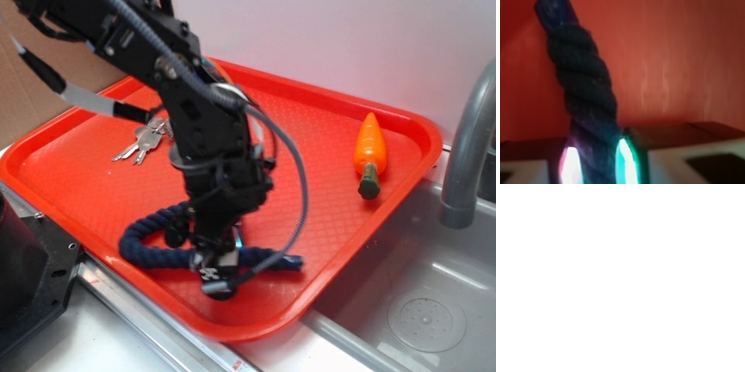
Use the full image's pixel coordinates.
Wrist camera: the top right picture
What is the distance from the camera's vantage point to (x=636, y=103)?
0.070 meters

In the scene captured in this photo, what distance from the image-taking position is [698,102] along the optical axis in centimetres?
7.3

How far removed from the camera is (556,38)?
0.195 ft

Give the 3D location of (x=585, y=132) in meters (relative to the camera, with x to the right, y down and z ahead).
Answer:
(-0.013, 0.015, 0.059)

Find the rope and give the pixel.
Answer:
(583, 93)

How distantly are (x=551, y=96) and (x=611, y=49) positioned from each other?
0.031m

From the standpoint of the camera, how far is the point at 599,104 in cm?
6.0

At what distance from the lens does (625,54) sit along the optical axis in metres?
0.069

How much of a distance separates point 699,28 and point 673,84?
2.6 cm

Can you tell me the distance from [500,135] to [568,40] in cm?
4.9

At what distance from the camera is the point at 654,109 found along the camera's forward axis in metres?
0.070

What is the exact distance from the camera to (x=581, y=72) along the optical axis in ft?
0.195

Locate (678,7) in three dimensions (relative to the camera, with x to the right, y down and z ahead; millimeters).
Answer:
(24, -35, 71)

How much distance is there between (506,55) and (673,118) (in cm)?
7.4

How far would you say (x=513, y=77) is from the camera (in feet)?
0.209
